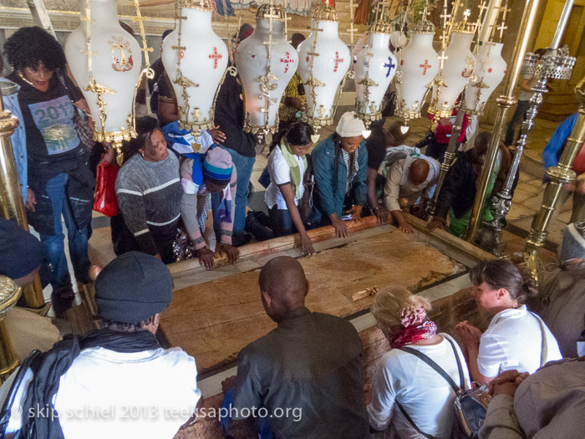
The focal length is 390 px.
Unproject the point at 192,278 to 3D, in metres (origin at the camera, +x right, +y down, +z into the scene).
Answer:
(-0.65, 0.38, 2.54)

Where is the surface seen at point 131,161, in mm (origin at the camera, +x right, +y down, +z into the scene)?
(-1016, -364, 2445)

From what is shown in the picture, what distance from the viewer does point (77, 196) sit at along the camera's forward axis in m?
2.86

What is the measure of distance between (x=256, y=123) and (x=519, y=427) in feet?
4.76

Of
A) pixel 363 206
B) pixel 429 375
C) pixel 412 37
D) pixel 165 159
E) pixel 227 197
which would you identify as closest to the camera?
pixel 429 375

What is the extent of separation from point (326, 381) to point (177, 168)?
178cm

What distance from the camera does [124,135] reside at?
1404 millimetres

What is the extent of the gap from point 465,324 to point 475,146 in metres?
1.91

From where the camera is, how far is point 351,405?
1.54 metres

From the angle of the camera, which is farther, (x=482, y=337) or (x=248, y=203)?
(x=248, y=203)

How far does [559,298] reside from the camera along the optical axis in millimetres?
2109

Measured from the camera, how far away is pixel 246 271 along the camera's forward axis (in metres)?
2.63

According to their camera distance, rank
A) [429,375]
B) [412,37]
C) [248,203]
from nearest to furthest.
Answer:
[429,375], [412,37], [248,203]

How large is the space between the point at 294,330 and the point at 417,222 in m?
2.16

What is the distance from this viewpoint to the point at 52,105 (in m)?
2.46

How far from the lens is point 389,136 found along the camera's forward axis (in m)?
3.94

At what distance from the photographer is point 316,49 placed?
5.41 feet

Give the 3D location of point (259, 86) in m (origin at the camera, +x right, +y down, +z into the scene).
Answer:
(-0.14, -0.55, 1.61)

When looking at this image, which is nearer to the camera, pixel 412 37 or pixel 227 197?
pixel 412 37

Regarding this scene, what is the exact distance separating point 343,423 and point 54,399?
3.33 ft

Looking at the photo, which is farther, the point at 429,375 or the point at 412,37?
the point at 412,37

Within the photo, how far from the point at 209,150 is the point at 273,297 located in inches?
57.6

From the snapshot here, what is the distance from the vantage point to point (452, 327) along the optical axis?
2.67 metres
